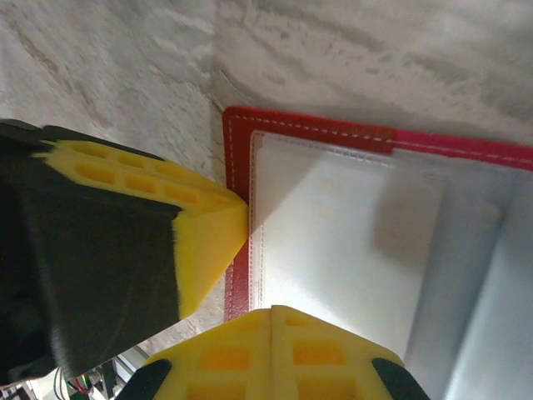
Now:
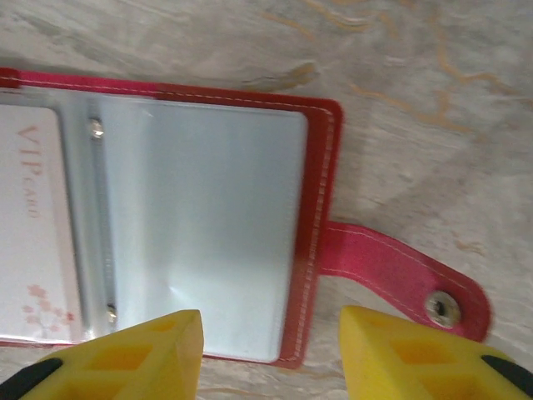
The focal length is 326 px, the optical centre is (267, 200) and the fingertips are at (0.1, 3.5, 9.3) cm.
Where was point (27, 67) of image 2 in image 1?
[404, 125]
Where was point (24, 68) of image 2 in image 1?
[400, 127]
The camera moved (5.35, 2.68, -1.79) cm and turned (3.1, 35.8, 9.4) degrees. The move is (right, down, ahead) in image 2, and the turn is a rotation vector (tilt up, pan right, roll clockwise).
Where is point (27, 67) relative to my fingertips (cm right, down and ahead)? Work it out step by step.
Same point in image 1: (404, 125)
Lens distortion: small
With the camera's turn undone = (404, 125) rotated by (-3.1, -35.8, -9.4) degrees = (180, 143)
Shift in x = 180 − 27 = 153 px
Pixels from centre = 180 − 267 = -87 px
Depth = (focal length × move right − pixels from centre × move ahead) ÷ shift = (326 × 5.35 − (-87) × (-1.79)) ÷ 153 = (1744.1 − 155.73) ÷ 153 = 1588.37 ÷ 153 = 10.4 cm
Right of the camera ≈ -7.8 cm
Down from the camera ≈ -4.3 cm
Offset = (right, down, depth) − fingertips = (-7.8, -4.3, 10.4) − (0.1, 3.5, 9.3) = (-7.9, -7.8, 1.1) cm
Would the fingertips close on that exact spot? no
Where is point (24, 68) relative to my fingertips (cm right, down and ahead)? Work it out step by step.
Same point in image 1: (400, 127)
Lens distortion: small
With the camera's turn undone = (400, 127) rotated by (-3.1, -35.8, -9.4) degrees = (177, 145)
Shift in x = 177 − 24 = 153 px
Pixels from centre = 177 − 267 = -90 px
Depth = (focal length × move right − pixels from centre × move ahead) ÷ shift = (326 × 5.35 − (-90) × (-1.79)) ÷ 153 = (1744.1 − 161.1) ÷ 153 = 1583 ÷ 153 = 10.3 cm
Right of the camera = (x − centre x) × depth ÷ focal length = (24 − 267) × 10.3 ÷ 326 = -7.7 cm
Down from the camera = (y − centre y) × depth ÷ focal length = (68 − 200) × 10.3 ÷ 326 = -4.2 cm
Offset = (right, down, depth) − fingertips = (-7.7, -4.2, 10.3) − (0.1, 3.5, 9.3) = (-7.8, -7.7, 1.0) cm
Would the fingertips close on that exact spot? no
